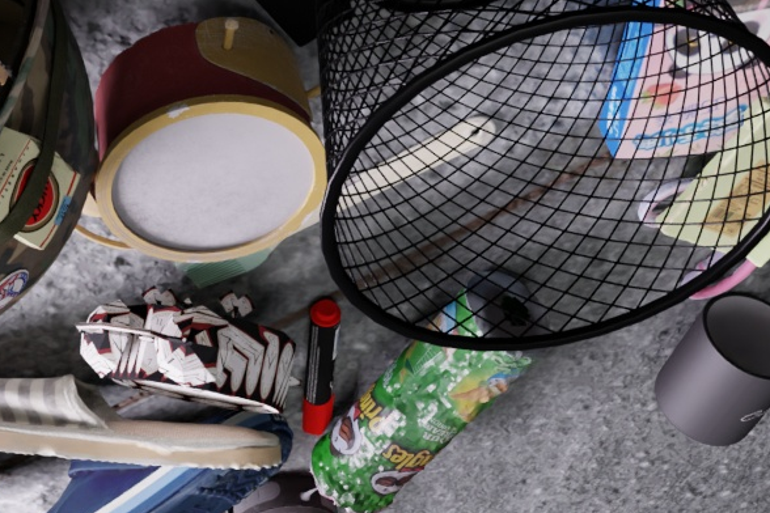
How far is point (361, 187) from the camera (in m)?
0.731
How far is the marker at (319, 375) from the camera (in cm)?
85.9
